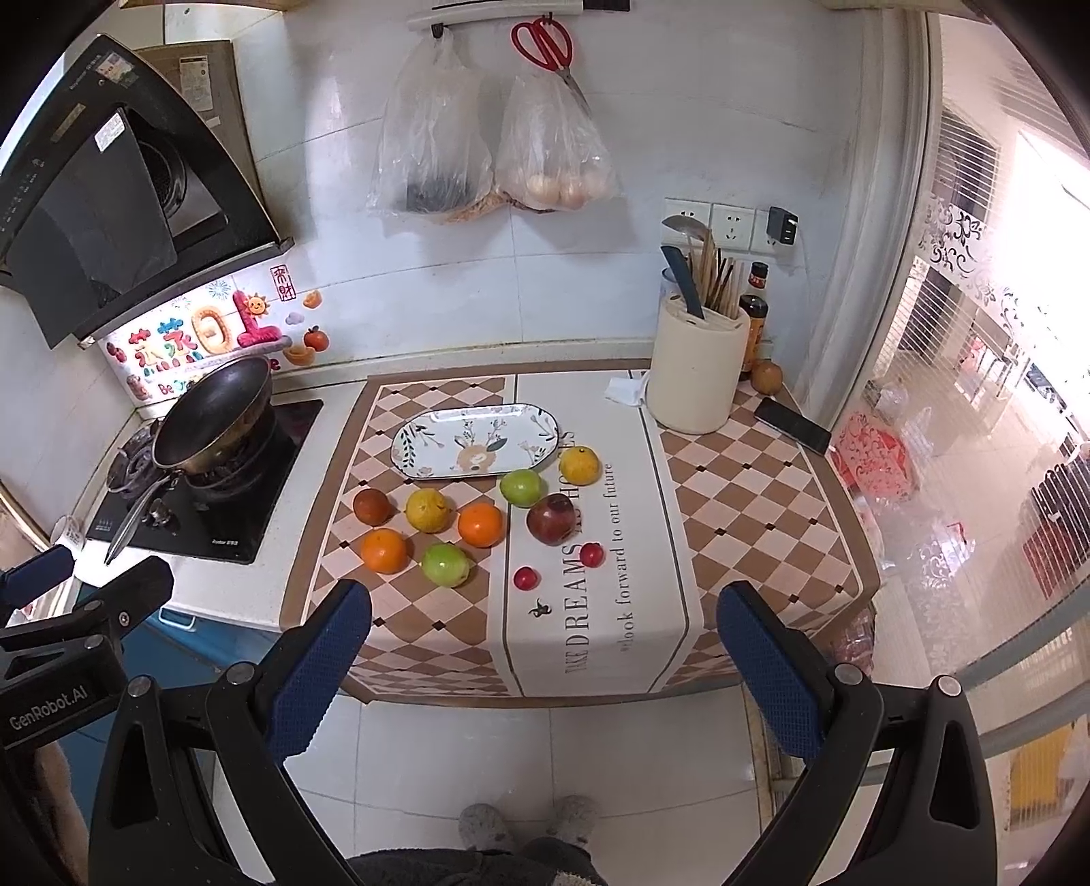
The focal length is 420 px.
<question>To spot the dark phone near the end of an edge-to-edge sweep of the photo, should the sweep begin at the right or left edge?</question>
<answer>Left.</answer>
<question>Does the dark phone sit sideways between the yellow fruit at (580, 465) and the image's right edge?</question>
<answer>Yes.</answer>
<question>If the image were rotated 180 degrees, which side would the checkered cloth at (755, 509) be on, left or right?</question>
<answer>Left.</answer>
